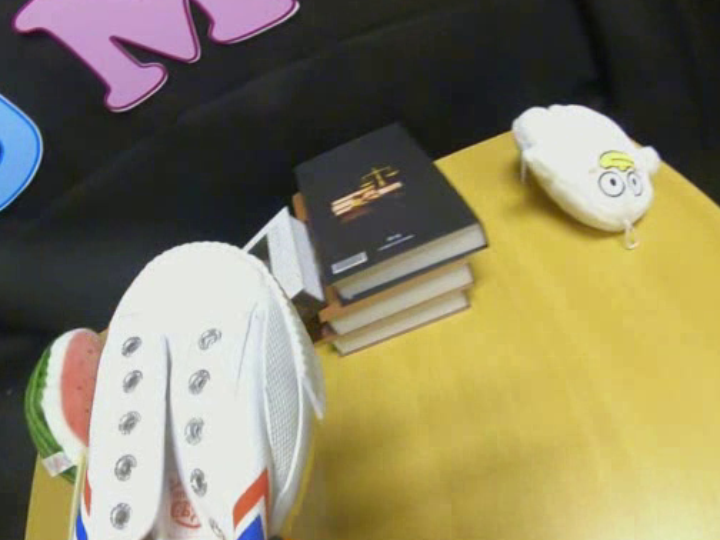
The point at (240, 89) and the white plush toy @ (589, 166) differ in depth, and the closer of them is the white plush toy @ (589, 166).
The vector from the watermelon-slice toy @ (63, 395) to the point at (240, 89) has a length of 23.8 in.
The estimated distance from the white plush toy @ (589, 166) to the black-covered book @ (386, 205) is 9.7 in.
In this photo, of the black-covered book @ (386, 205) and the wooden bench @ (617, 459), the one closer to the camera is the wooden bench.
